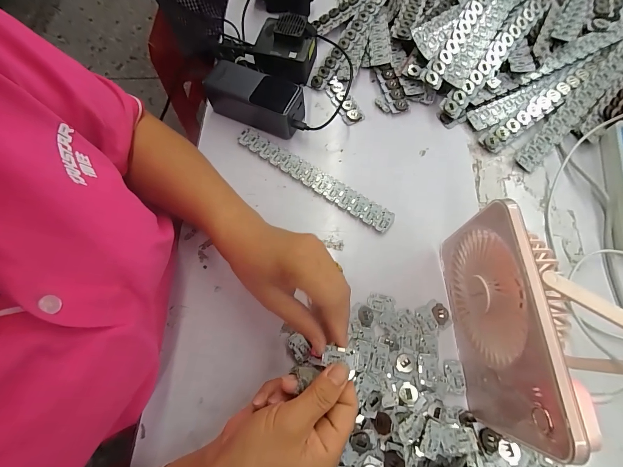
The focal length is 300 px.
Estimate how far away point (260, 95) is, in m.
0.379
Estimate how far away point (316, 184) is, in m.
0.384
